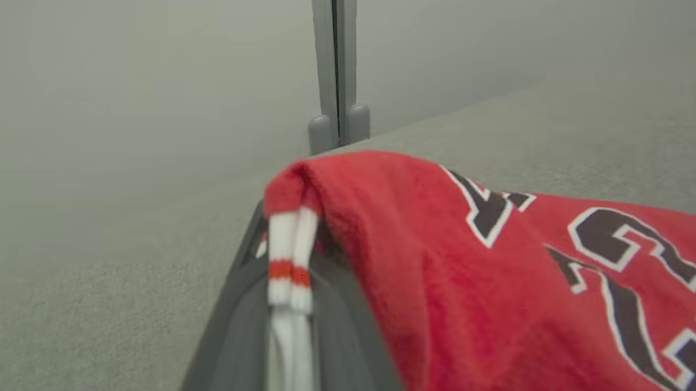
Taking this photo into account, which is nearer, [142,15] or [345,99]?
[142,15]

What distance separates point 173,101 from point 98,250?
0.294 m

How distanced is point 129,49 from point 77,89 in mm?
84

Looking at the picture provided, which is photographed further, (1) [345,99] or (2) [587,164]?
(1) [345,99]

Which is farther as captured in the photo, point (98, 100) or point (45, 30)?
point (98, 100)

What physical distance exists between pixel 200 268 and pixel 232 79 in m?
0.353

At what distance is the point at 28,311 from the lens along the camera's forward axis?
21.0 centimetres

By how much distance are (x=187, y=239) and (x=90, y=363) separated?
0.094 meters

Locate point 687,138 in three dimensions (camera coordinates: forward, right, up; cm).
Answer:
(30.4, 25.5, 4.3)

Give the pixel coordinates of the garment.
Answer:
(539, 317)

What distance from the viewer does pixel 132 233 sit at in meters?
0.264

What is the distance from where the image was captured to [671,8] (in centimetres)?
79.4

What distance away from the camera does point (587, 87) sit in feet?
1.274

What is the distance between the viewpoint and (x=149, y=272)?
0.752ft

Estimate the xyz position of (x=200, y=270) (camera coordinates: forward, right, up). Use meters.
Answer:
(0.226, -0.091, -0.047)

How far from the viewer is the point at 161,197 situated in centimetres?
56.2

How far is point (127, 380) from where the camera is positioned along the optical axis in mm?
173

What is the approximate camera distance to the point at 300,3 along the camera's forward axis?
1.595ft
